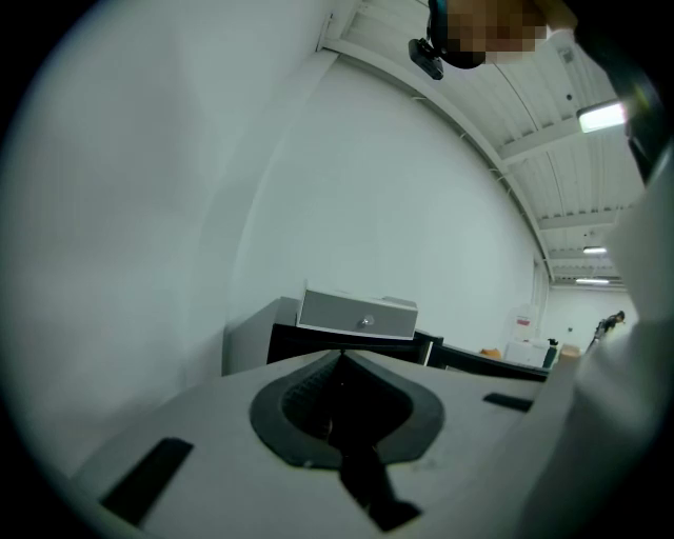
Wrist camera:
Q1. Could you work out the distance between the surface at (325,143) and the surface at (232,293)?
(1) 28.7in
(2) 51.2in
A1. 1

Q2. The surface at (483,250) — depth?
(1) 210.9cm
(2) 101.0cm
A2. 2

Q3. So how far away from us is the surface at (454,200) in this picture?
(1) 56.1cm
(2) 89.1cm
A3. 2

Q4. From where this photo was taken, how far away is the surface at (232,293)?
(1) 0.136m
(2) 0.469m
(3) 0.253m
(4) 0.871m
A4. 2

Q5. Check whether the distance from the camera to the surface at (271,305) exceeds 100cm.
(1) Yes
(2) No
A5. 2

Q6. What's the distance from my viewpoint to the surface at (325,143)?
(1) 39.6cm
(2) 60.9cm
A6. 2

